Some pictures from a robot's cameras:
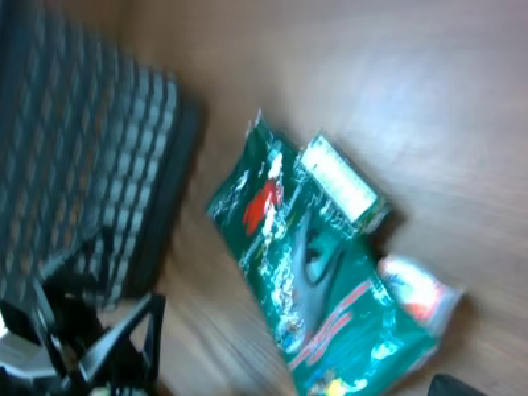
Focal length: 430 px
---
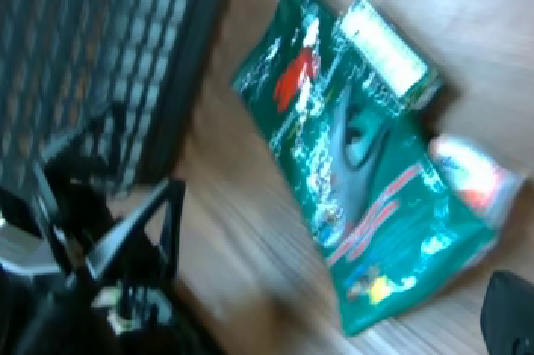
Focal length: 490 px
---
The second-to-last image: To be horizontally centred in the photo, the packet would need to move left.
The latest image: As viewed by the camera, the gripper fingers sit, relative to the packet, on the left.
